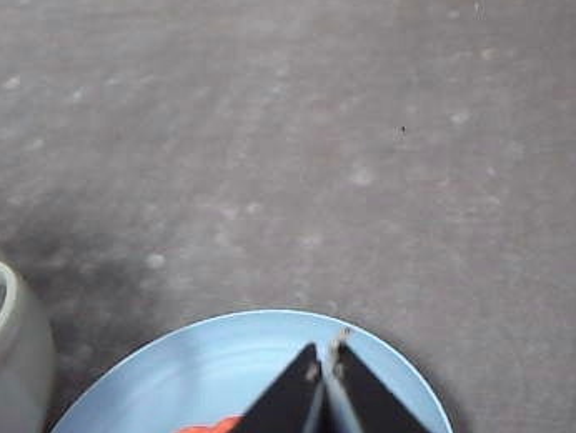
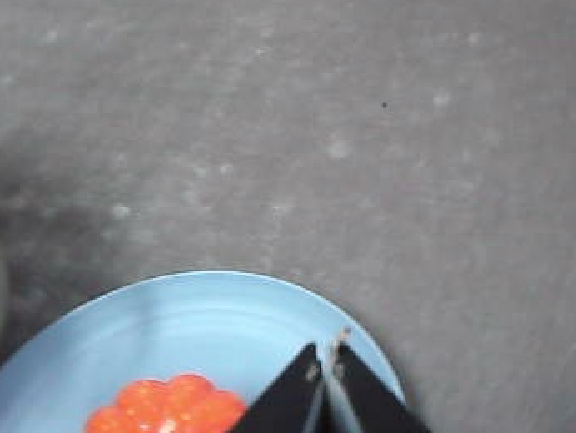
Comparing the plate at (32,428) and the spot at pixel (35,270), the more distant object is the spot at pixel (35,270).
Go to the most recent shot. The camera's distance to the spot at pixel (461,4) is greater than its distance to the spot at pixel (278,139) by 10.2 cm.
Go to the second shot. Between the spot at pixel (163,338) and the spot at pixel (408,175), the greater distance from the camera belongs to the spot at pixel (408,175).
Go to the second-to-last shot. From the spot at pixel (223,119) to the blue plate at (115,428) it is 27.1 cm.
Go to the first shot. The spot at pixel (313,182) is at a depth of 50.2 cm.
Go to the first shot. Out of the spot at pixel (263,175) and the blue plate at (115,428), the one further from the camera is the spot at pixel (263,175).
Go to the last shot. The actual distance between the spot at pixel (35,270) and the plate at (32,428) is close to 11.0 cm.
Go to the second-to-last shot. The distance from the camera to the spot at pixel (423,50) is 59.3 cm.
